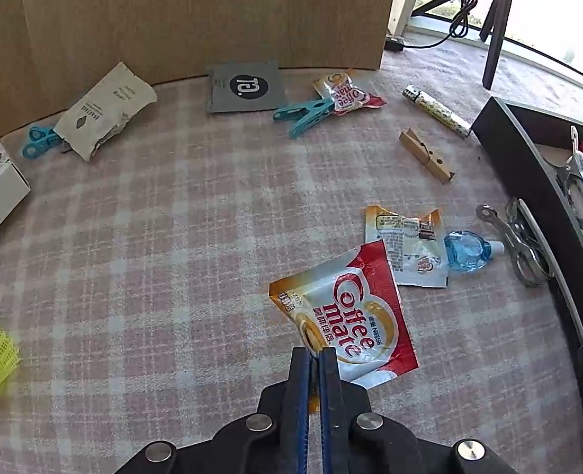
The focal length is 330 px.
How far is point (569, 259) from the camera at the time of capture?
186 mm

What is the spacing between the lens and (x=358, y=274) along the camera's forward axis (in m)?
0.13

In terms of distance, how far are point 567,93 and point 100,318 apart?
0.79 m

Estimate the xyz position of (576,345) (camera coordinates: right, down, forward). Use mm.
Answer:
(229, 81, 176)

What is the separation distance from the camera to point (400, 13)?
1.160 ft

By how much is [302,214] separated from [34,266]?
21.0cm

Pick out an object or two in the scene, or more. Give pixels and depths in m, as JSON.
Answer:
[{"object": "desk", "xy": [135, 257], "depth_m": 0.201}]

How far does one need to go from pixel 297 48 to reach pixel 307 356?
30.2 centimetres

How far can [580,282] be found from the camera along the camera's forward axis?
17.5 centimetres

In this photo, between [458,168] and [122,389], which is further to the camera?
[458,168]

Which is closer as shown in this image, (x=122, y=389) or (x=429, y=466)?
(x=429, y=466)

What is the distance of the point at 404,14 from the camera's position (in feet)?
1.16

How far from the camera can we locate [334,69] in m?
0.32

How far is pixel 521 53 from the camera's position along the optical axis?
42.9cm

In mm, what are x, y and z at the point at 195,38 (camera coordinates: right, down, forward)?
(-95, -194, 265)

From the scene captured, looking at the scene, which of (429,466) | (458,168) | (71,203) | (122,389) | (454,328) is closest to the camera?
(429,466)

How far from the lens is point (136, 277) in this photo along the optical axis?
19.4cm

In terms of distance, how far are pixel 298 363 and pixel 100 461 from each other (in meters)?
0.15
